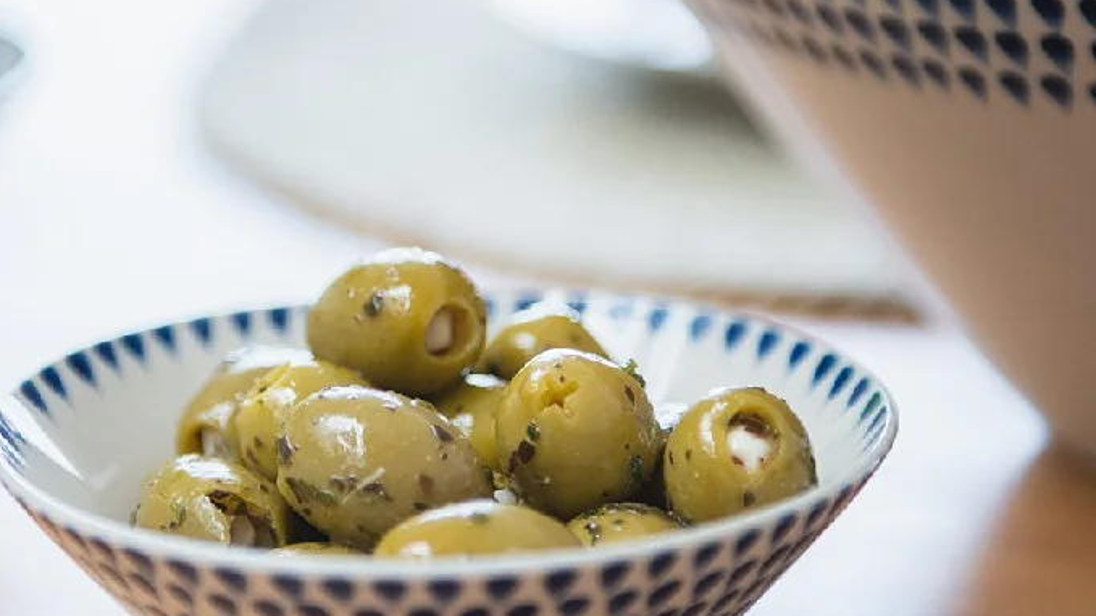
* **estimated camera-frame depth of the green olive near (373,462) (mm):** 439
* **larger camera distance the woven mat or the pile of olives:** woven mat
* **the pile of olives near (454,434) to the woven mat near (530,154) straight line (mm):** 346
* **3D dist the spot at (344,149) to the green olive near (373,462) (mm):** 354
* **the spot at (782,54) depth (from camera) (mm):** 536
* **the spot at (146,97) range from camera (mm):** 867
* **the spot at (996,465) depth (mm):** 577
